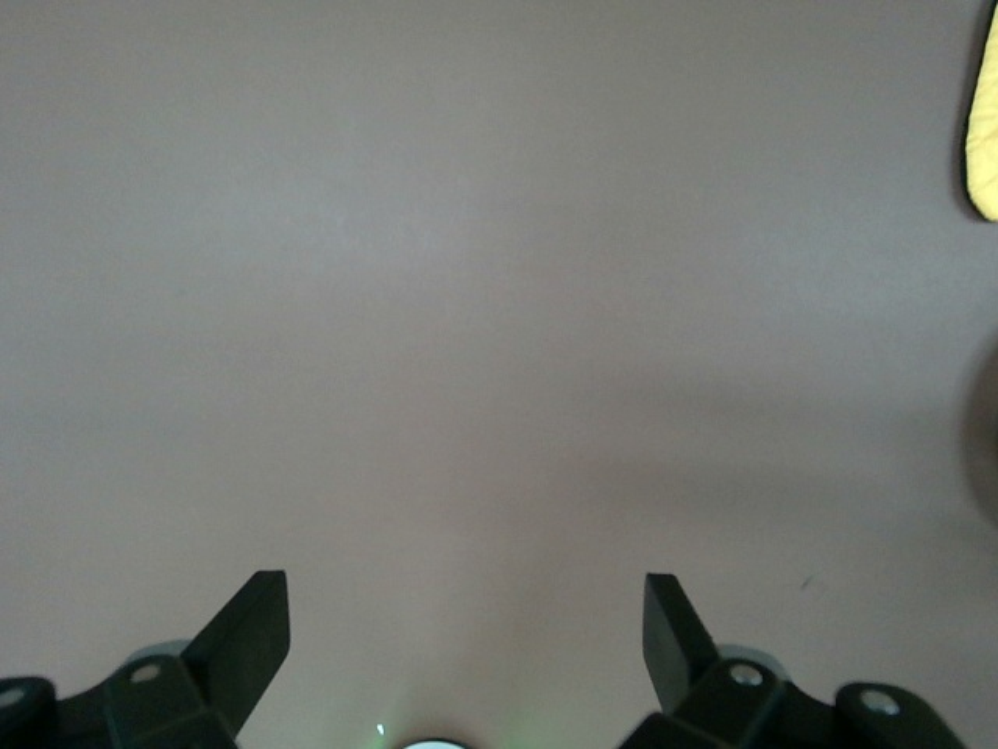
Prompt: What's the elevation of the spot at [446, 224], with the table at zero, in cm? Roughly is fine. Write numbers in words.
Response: zero centimetres

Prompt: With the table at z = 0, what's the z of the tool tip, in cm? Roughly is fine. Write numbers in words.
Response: forty-nine centimetres

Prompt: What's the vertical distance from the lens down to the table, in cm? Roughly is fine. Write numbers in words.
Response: sixty-four centimetres

